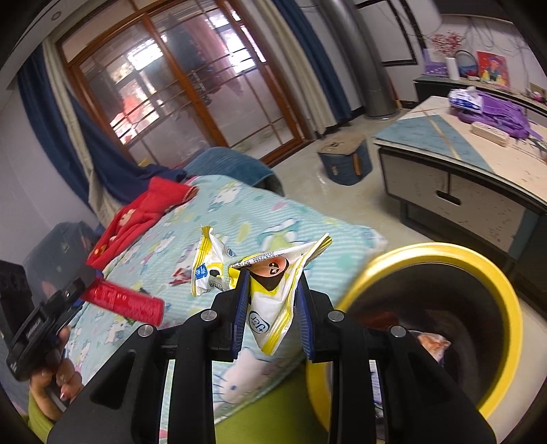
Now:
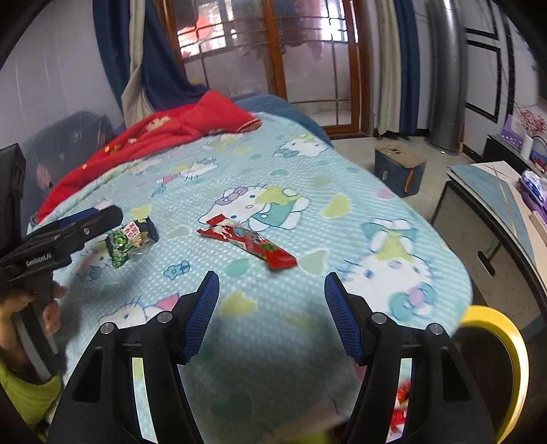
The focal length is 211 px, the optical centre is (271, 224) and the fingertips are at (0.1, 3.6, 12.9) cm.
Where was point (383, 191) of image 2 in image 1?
[278, 204]
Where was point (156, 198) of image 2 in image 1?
[143, 274]
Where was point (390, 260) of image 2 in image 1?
[270, 253]
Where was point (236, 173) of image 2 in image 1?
[186, 236]
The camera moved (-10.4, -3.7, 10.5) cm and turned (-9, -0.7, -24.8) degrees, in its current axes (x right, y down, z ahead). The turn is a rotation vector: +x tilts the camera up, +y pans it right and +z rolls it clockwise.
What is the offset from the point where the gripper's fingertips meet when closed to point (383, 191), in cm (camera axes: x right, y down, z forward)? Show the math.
Same point in image 1: (278, 204)
Lens distortion: too large to triangulate
Estimated depth ≈ 24.3 cm
Right of the camera ≈ 14.5 cm
Down from the camera ≈ -4.3 cm
Offset = (right, down, depth) - fingertips = (14.5, -4.3, 24.3) - (0.1, 3.6, 12.9) = (14.4, -7.9, 11.4) cm
Would the fingertips close on that exact spot? no
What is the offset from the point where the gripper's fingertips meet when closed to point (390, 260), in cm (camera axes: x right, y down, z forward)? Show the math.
Same point in image 1: (270, 253)
Lens distortion: too large to triangulate
Estimated depth ≈ 16.3 cm
Right of the camera ≈ 10.5 cm
Down from the camera ≈ 3.2 cm
Offset = (right, down, depth) - fingertips = (10.5, 3.2, 16.3) - (0.1, 3.6, 12.9) = (10.4, -0.4, 3.4) cm
Would the fingertips close on that exact spot? no
